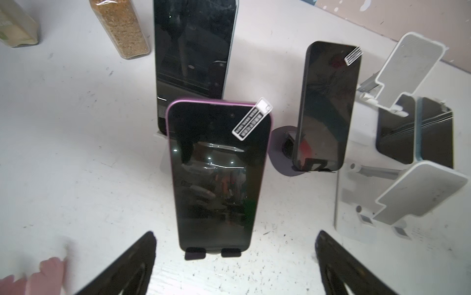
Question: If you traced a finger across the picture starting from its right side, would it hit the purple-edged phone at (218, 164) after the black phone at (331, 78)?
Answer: Yes.

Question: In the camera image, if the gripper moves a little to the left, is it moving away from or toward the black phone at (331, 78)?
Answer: Away from.

